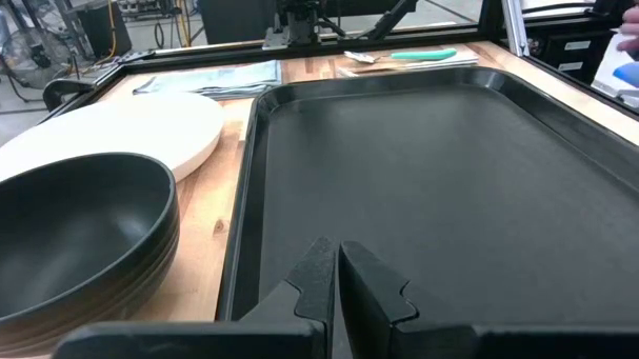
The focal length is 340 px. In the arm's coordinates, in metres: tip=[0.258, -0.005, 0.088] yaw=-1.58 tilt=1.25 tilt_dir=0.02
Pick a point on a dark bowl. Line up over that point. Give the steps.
Dark bowl: pixel (74, 226)
Going straight down, the gripper lands: below the picture
Error right in the picture ≈ -0.200 m
Error up in the picture ≈ 0.116 m
Picture right, in the arm's axes = (cos(yaw), sin(yaw)) = (cos(-1.58), sin(-1.58)) = (-0.009, -1.000)
Picture up, in the arm's axes = (-sin(yaw), cos(yaw)) = (1.000, -0.009)
Move = error right · picture right + error up · picture up = -0.200 · (-0.009, -1.000) + 0.116 · (1.000, -0.009) = (0.118, 0.199) m
Target = tip + move = (0.258, -0.005) + (0.118, 0.199) = (0.376, 0.194) m
Length of the move = √(0.118² + 0.199²) = 0.231 m
Already lined up (within 0.02 m)? 0.231 ≥ 0.02, so no
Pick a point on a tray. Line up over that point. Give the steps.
Tray: pixel (434, 164)
Going straight down, the gripper lands: below the picture
Error right in the picture ≈ 0.111 m
Error up in the picture ≈ 0.220 m
Picture right, in the arm's axes = (cos(yaw), sin(yaw)) = (cos(-1.58), sin(-1.58)) = (-0.009, -1.000)
Picture up, in the arm's axes = (-sin(yaw), cos(yaw)) = (1.000, -0.009)
Move = error right · picture right + error up · picture up = 0.111 · (-0.009, -1.000) + 0.220 · (1.000, -0.009) = (0.219, -0.113) m
Target = tip + move = (0.258, -0.005) + (0.219, -0.113) = (0.477, -0.118) m
Length of the move = √(0.219² + (-0.113)²) = 0.246 m
Already lined up (within 0.02 m)? 0.246 ≥ 0.02, so no
